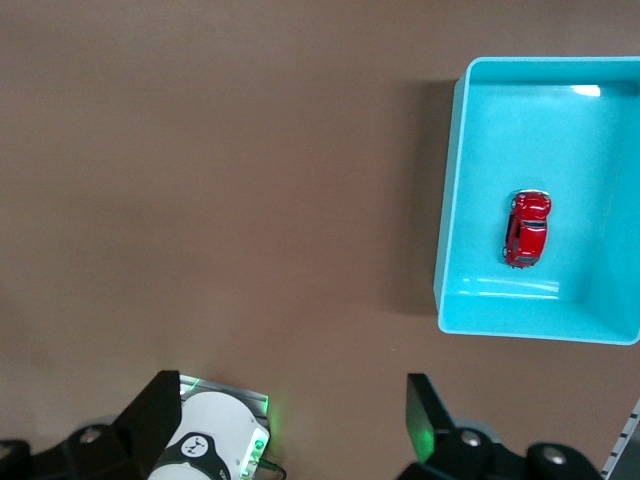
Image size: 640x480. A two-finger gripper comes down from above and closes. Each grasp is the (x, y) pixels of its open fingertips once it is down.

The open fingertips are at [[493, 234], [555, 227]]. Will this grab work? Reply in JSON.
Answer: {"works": true}

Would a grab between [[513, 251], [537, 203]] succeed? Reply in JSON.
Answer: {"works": false, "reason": "too_narrow"}

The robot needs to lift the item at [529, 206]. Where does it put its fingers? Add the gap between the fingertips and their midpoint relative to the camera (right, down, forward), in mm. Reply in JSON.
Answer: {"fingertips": [[494, 228], [554, 232]], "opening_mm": 80, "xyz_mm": [277, -15, 528]}

